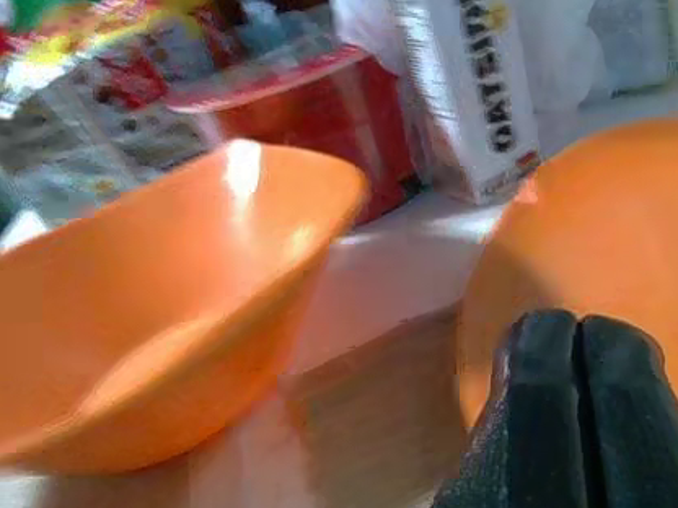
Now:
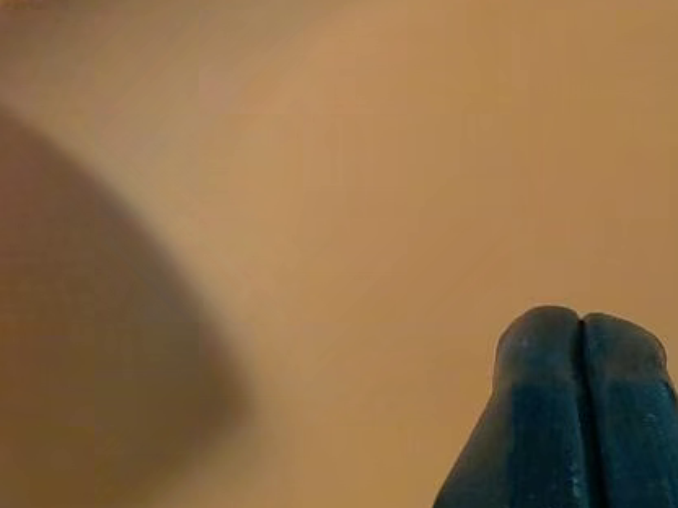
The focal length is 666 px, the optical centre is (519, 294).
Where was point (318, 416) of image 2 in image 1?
hidden
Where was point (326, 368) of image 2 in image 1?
hidden
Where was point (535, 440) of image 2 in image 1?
on the gripper
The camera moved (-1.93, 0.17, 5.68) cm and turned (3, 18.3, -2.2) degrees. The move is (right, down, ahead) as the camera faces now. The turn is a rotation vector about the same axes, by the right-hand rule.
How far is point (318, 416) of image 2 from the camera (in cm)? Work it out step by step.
Same point in image 1: hidden, so can't triangulate
Depth ≈ 10.7 cm
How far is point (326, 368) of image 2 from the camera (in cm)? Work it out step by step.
Same point in image 1: hidden, so can't triangulate
Depth ≈ 11.3 cm
